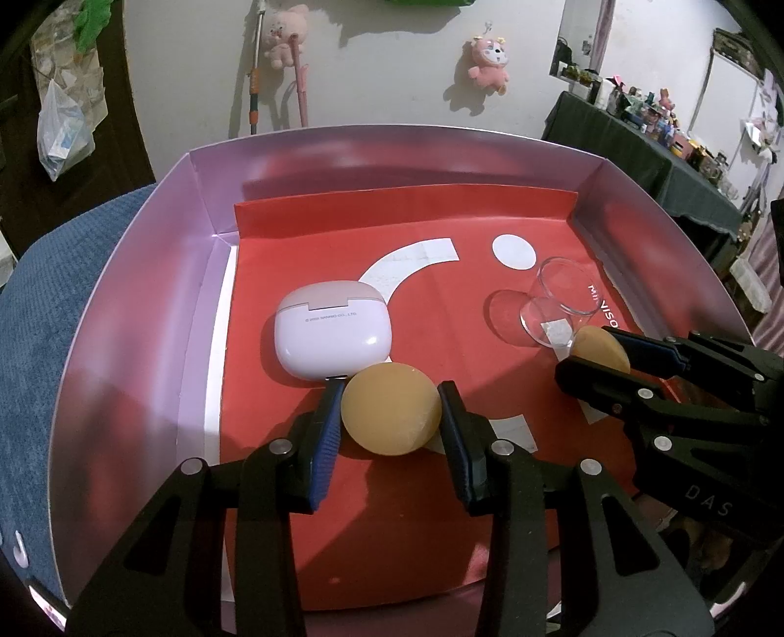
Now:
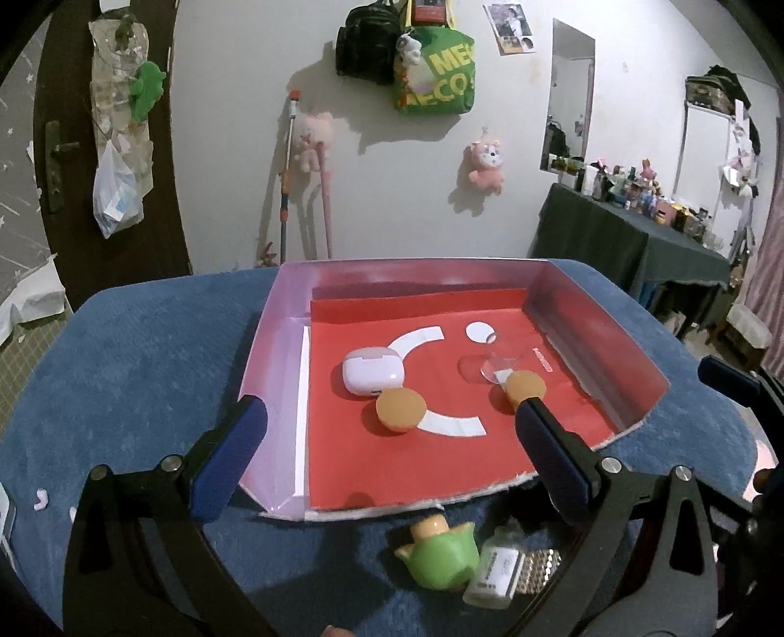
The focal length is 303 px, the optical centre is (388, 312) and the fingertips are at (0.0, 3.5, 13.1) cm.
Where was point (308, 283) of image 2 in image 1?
[236, 177]
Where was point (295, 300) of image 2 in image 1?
[219, 206]
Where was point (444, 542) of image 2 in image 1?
out of view
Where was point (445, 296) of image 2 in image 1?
[457, 190]
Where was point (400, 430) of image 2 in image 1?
[389, 454]
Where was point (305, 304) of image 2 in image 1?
[232, 210]
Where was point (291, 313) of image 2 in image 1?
[213, 227]
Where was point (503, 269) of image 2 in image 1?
[541, 159]
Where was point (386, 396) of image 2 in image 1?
[357, 389]
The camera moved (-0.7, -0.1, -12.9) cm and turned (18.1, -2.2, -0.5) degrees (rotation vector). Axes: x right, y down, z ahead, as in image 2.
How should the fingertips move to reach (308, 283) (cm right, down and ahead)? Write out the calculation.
Match in image 1: (236, 177)
Lens distortion: too large to triangulate
Depth by eye ≈ 30.8 cm
Right of the camera ≈ -8.3 cm
Down from the camera ≈ -3.0 cm
From the fingertips = (right, down, depth) - fingertips = (-8.3, -3.0, 30.8) - (0.0, 3.5, 13.1) = (-8.3, -6.5, 17.7) cm
Between the fingers? no
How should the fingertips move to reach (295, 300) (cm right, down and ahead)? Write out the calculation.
Match in image 1: (219, 206)
Lens distortion: too large to triangulate
Depth by eye ≈ 31.6 cm
Right of the camera ≈ -10.0 cm
Down from the camera ≈ -1.3 cm
From the fingertips = (right, down, depth) - fingertips = (-10.0, -1.3, 31.6) - (0.0, 3.5, 13.1) = (-10.0, -4.8, 18.5) cm
Between the fingers? no
